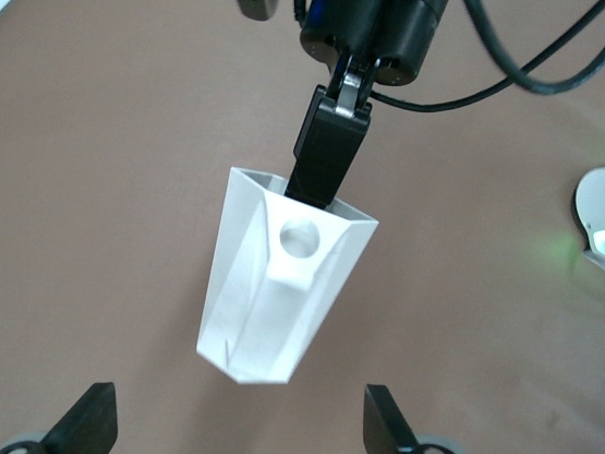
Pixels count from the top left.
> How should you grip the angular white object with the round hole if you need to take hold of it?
Gently, by its outer sides
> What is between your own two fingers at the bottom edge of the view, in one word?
Nothing
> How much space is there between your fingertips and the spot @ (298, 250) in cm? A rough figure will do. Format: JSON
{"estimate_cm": 14}
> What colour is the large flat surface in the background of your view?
Brownish tan
